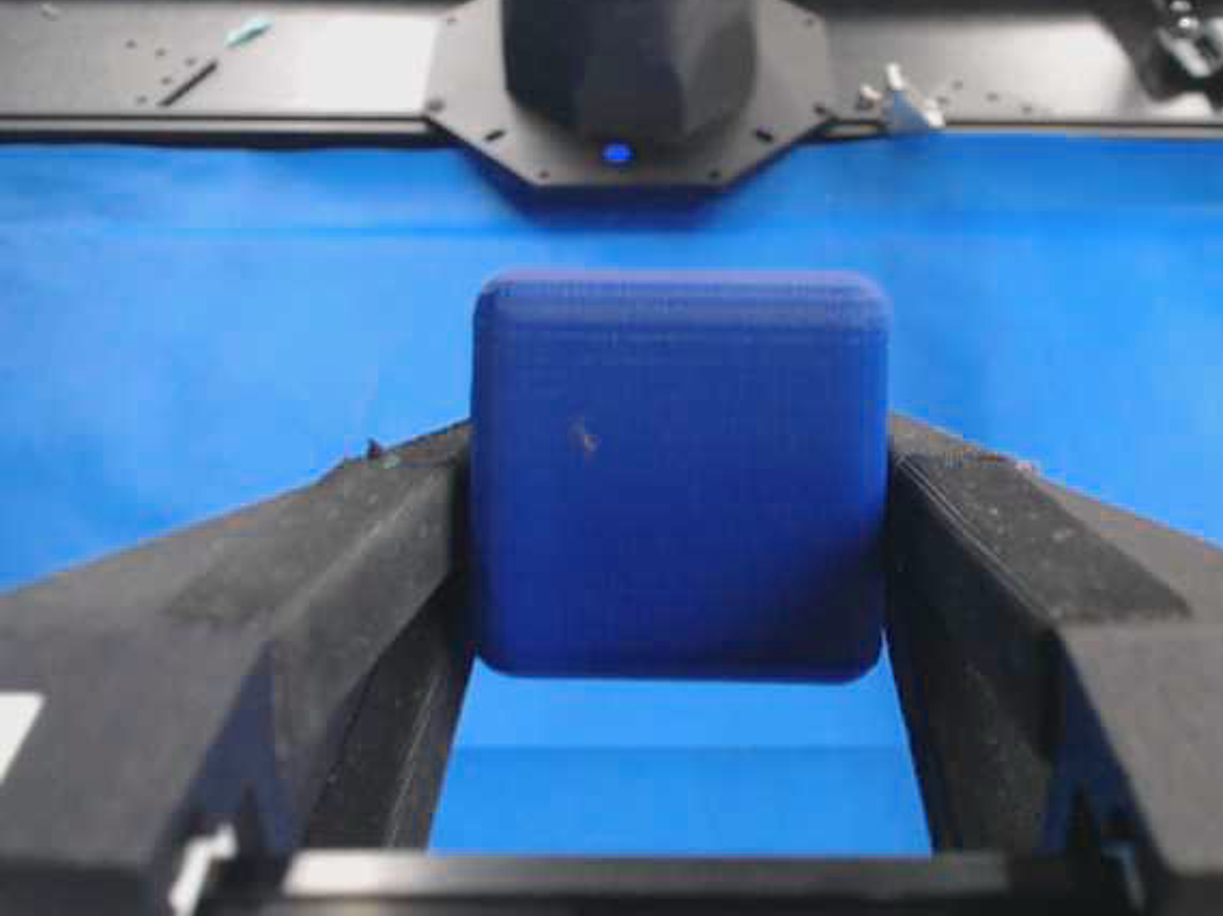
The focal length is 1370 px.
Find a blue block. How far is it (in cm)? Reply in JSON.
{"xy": [682, 471], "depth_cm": 13.8}
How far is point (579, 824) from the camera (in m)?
0.417
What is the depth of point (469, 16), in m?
0.691
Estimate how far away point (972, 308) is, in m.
0.585
